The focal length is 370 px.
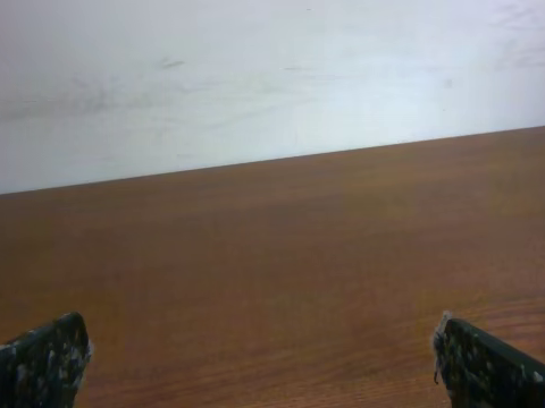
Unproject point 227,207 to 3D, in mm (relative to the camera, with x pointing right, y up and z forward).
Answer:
(-61, -5, 505)

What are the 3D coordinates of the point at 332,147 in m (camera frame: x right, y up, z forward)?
(0.104, 0.098, 0.647)

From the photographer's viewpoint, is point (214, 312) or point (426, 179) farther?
point (426, 179)

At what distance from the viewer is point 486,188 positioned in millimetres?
504

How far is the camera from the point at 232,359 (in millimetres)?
293

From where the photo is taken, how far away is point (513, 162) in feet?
1.864

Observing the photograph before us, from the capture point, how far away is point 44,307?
35.8 cm

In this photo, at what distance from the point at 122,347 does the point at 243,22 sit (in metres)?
0.452

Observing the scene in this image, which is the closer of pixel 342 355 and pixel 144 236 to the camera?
pixel 342 355

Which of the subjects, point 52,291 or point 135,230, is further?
point 135,230

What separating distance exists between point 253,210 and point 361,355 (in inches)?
9.93

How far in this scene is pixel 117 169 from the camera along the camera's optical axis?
606mm

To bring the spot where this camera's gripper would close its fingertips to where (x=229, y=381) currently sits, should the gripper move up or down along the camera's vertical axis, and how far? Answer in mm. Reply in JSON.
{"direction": "down", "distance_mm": 100}

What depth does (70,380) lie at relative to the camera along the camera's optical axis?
8.6cm

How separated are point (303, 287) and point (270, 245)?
0.260ft

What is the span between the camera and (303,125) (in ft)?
2.031

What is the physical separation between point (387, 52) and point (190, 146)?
1.151ft

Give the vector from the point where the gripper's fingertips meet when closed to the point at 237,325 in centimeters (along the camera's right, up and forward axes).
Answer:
(-2.9, -7.3, 22.8)

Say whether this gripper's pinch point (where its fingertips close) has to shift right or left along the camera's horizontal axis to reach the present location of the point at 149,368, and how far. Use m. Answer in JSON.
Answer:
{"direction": "left", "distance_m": 0.097}

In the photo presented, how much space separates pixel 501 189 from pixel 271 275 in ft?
1.136

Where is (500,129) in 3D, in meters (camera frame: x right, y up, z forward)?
(0.422, 0.138, 0.680)

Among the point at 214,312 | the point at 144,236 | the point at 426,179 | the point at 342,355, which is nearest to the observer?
the point at 342,355

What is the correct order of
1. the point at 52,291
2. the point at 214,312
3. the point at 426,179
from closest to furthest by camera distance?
the point at 214,312 < the point at 52,291 < the point at 426,179

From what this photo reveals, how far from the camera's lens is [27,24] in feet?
1.613

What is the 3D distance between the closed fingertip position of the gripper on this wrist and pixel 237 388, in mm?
205

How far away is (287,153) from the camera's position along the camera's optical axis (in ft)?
2.098

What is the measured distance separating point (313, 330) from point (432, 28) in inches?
20.15
